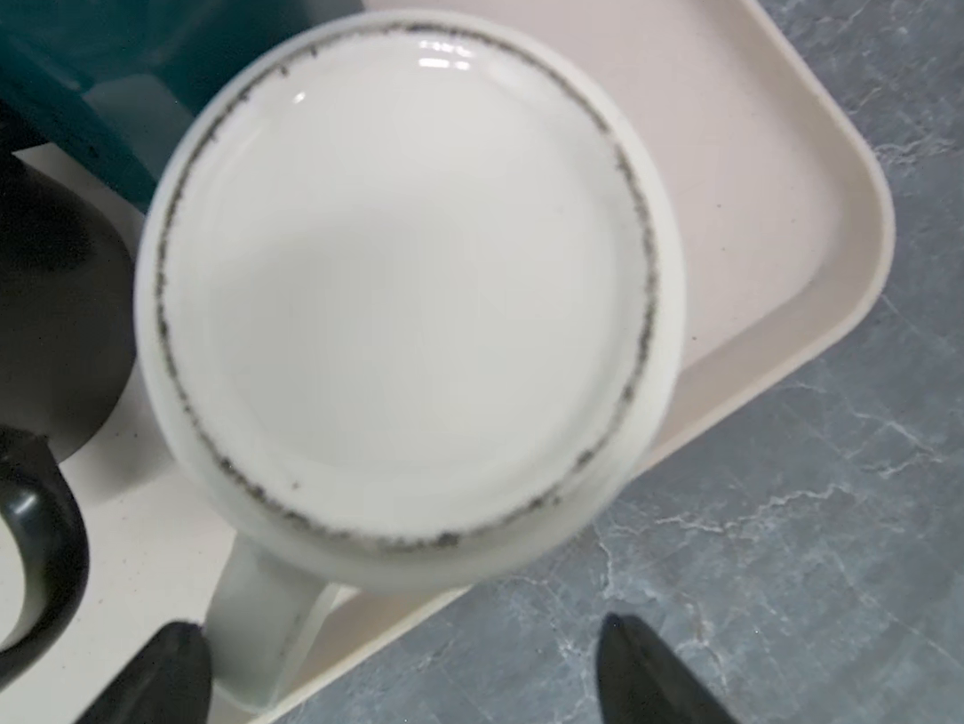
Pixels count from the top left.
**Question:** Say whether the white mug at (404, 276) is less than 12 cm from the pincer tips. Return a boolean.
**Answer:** true

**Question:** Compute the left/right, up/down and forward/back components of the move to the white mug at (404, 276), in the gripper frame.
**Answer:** 0.1 cm to the left, 5.4 cm up, 1.4 cm forward

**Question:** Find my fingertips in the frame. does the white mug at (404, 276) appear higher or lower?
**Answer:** higher

